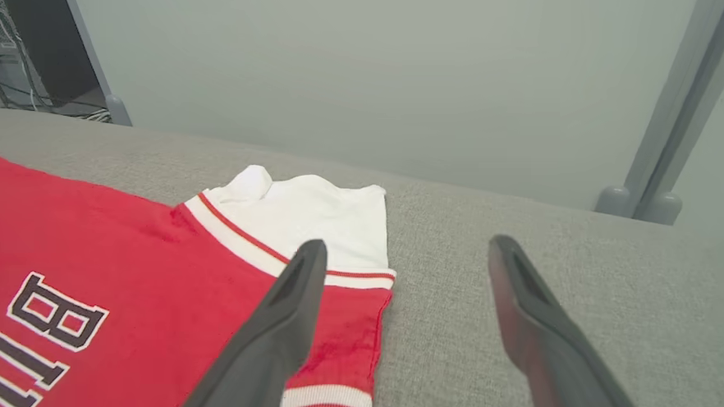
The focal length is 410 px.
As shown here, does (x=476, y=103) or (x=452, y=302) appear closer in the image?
(x=452, y=302)

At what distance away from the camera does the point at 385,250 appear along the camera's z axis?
269 mm

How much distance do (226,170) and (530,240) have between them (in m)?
0.26

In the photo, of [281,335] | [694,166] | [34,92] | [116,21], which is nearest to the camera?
[281,335]

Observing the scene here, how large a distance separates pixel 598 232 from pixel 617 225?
0.075 feet

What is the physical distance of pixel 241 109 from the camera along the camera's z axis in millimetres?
731

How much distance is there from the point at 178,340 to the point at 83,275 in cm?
8.5

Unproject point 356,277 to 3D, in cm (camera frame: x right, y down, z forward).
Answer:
(-0.3, 4.3, 24.1)

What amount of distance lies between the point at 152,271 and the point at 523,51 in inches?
18.80

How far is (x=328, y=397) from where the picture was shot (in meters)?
0.19

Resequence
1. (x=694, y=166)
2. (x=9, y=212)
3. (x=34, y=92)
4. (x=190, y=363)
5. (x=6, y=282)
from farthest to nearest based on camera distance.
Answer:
(x=34, y=92)
(x=694, y=166)
(x=9, y=212)
(x=6, y=282)
(x=190, y=363)

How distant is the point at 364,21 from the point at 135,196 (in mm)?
383

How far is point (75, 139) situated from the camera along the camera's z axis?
1.398 ft

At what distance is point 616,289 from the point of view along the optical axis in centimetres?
24.5

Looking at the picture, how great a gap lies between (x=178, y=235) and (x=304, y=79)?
42.9 centimetres

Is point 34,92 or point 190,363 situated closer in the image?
point 190,363

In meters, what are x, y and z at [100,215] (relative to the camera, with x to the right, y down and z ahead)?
(-0.185, 0.008, 0.304)

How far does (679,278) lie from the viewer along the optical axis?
0.25m

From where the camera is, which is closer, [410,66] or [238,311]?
[238,311]

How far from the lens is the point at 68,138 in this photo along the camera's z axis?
430mm

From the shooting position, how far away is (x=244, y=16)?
0.62 meters

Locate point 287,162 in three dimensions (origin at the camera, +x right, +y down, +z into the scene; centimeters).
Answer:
(-6.7, -3.7, 37.8)

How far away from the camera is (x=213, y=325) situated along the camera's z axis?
223mm
